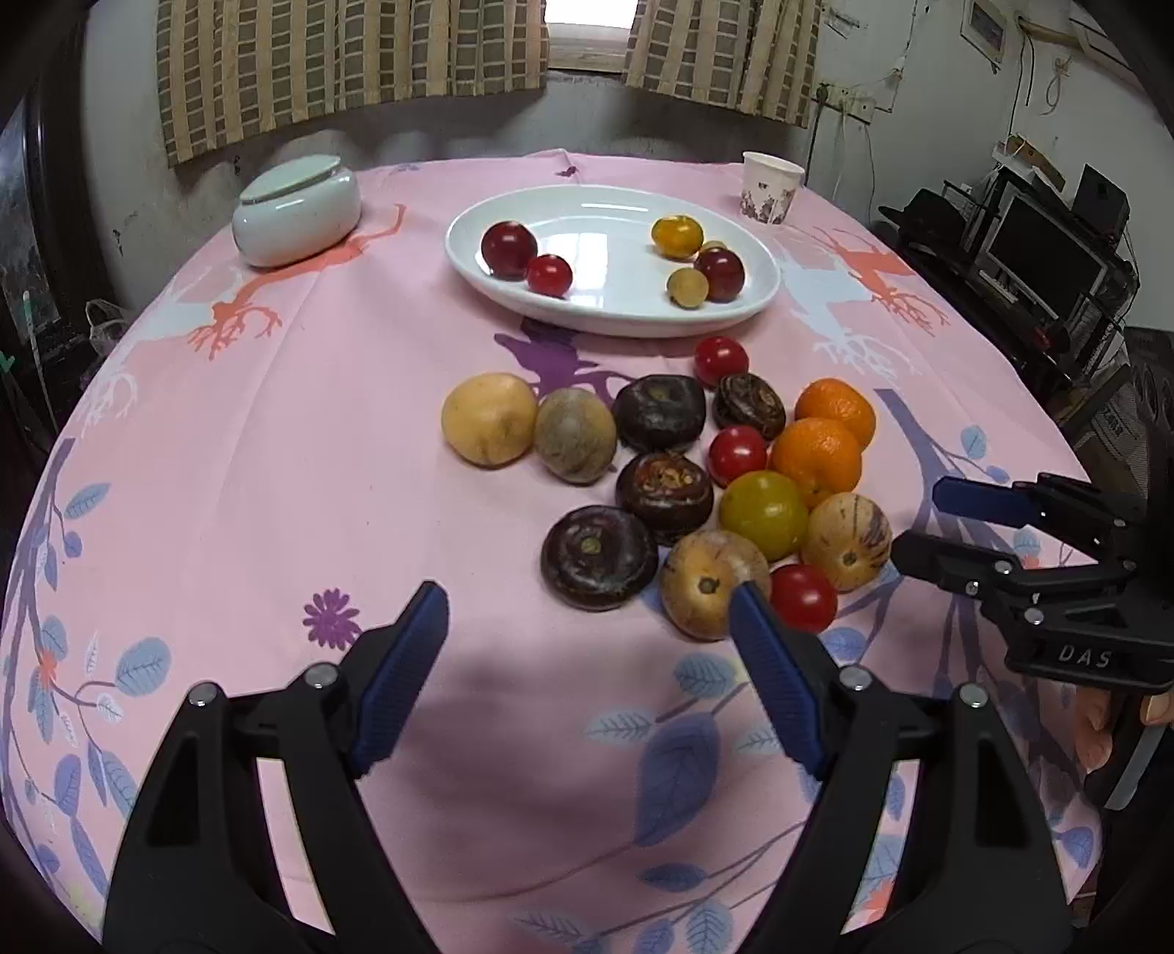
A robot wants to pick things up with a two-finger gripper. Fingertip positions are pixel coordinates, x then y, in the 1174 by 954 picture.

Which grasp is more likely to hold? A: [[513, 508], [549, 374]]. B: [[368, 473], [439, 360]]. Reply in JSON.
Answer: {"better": "A", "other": "misses"}

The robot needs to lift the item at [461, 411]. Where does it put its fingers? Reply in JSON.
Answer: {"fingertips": [[511, 481], [547, 388]]}

